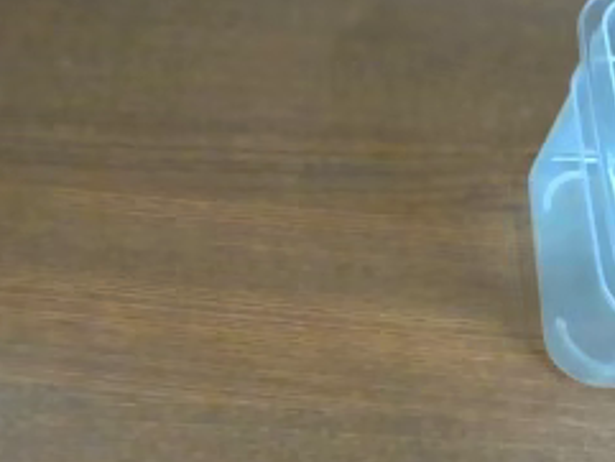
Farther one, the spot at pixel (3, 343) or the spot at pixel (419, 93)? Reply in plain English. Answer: The more distant is the spot at pixel (419, 93).
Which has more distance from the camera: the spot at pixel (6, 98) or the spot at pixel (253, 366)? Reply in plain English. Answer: The farther one is the spot at pixel (6, 98).
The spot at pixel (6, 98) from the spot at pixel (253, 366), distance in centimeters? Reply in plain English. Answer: approx 18.2cm
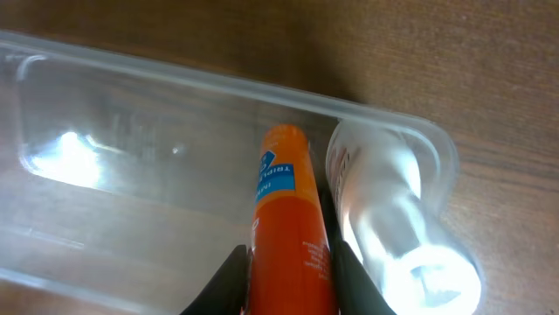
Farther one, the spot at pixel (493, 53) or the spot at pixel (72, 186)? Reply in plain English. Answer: The more distant is the spot at pixel (72, 186).
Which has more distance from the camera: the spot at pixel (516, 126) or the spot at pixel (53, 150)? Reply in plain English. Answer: The farther one is the spot at pixel (53, 150).
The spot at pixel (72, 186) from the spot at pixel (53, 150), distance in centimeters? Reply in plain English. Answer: approx 3.6cm
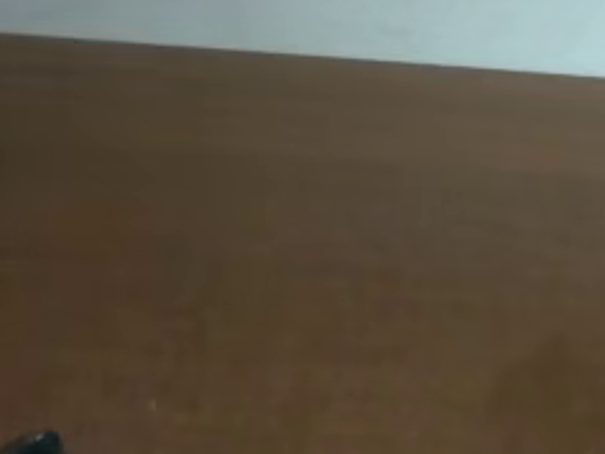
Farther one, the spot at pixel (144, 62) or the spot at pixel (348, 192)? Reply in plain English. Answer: The more distant is the spot at pixel (144, 62).
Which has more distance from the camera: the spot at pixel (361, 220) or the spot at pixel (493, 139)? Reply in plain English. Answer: The farther one is the spot at pixel (493, 139).
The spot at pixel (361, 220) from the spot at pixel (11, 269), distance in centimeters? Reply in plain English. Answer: approx 16.6cm
